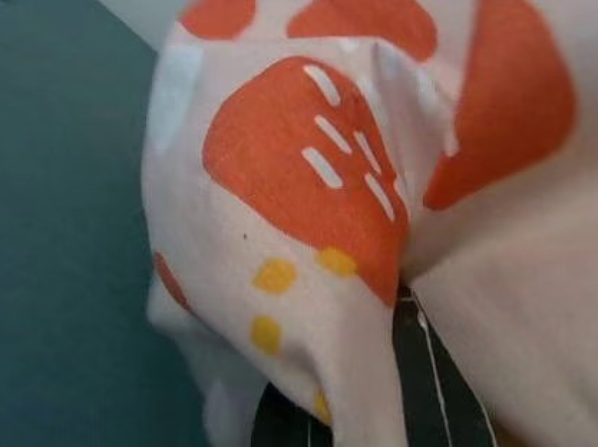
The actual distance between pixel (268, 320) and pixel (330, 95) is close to 4 cm.
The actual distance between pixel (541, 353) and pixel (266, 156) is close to 5 cm.
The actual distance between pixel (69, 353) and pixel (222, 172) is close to 24 cm.
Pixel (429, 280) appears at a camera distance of 10 cm.
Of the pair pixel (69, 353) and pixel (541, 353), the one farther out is pixel (69, 353).
